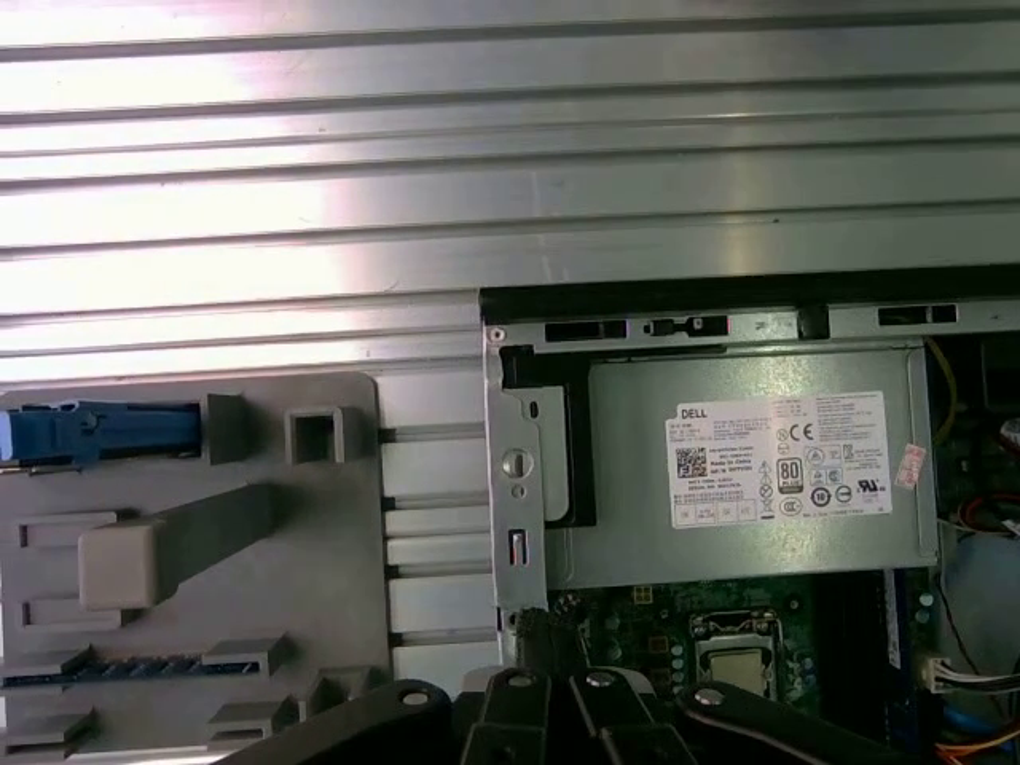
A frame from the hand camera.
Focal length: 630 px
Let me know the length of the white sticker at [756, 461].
0.077 m
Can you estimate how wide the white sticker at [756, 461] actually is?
0.042 m
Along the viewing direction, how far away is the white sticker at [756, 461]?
0.215 m
